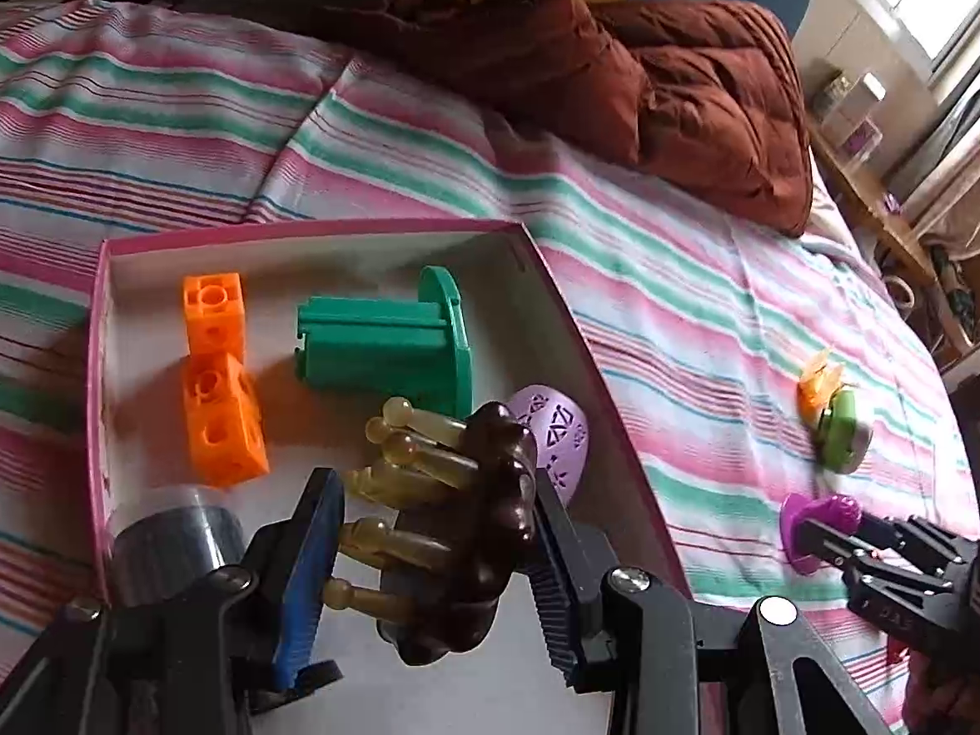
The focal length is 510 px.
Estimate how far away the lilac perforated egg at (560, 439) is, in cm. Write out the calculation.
True size ≈ 3.9 cm
Edge pixels: (532, 385), (580, 476)
Size in pixels = √((580 − 532)² + (476 − 385)²) = 103 px
Distance = focal length × true size / size in pixels = 510 × 3.9 / 103 = 19.3 cm
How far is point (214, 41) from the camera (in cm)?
29.8
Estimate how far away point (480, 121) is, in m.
0.338
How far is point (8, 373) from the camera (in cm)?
15.5
